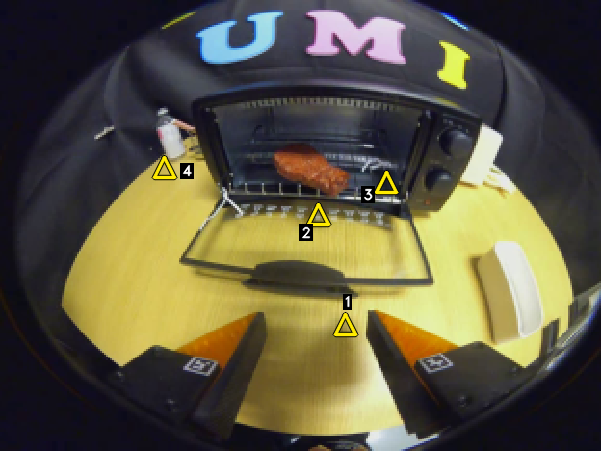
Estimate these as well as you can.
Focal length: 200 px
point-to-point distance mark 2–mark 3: 11.2 cm
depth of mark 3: 27.2 cm
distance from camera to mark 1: 17.9 cm
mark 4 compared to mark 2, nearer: mark 2
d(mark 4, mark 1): 57.2 cm
